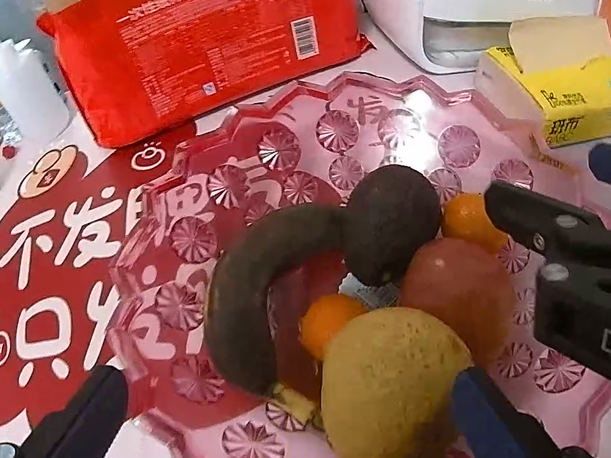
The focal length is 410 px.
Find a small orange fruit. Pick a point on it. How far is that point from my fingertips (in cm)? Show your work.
Where the fingertips would meet: at (284, 363), depth ≈ 13.1 cm
Small orange fruit: at (337, 309), depth ≈ 19.2 cm
Ahead = object depth − fingertip depth = 19.2 − 13.1 = 6.1 cm
Right of the fingertips ≈ 2.5 cm
Down from the fingertips ≈ -1.0 cm
Total distance = √(ahead² + right² + down²) = √(6.1² + 2.5² + (-1.0)²) = 6.7 cm
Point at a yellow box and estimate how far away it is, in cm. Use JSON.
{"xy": [581, 98], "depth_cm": 24.6}
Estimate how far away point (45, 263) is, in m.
0.292
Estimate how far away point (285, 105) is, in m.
0.251
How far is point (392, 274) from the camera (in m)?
0.201
